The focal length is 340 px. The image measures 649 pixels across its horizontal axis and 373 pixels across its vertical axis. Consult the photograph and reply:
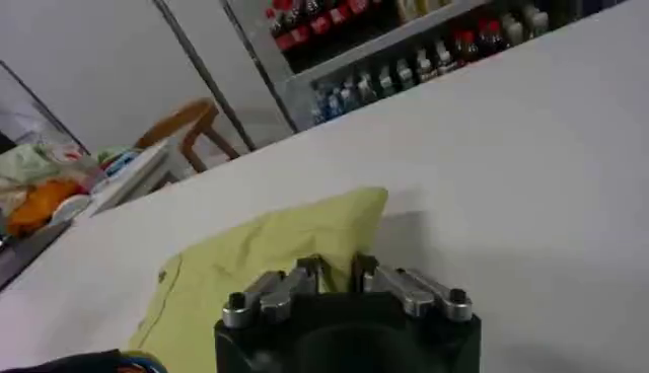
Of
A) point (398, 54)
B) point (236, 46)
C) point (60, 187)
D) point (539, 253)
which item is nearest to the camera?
point (539, 253)

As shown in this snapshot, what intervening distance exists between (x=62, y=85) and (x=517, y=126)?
2.688 meters

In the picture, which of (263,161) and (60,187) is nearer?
(263,161)

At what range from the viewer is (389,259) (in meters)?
0.263

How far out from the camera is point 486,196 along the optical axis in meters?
0.269

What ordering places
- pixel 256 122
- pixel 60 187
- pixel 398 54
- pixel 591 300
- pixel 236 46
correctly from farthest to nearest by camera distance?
pixel 256 122
pixel 236 46
pixel 398 54
pixel 60 187
pixel 591 300

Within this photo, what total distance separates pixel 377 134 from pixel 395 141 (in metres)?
0.043

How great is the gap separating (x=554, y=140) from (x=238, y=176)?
0.430 m

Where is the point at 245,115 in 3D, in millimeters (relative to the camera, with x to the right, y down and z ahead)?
(-502, -473, 2039)

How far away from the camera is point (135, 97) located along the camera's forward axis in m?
2.091

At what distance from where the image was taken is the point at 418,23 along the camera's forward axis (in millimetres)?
1068

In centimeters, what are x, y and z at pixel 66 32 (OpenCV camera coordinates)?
(-150.5, -91.8, 190.8)

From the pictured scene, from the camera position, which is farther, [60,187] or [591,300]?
[60,187]

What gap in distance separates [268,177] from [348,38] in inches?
34.88

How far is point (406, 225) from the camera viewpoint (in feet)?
0.934

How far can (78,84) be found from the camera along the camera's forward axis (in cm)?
210.3

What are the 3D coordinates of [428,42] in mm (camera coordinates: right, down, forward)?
(392, -592, 1311)

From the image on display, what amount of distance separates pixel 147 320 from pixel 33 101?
8.919ft

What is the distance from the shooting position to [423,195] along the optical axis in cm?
30.5

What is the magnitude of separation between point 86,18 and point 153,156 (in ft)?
4.658

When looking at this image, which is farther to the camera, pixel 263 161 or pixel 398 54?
pixel 398 54

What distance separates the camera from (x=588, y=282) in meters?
0.183

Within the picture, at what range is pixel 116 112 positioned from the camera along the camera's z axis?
7.152 ft
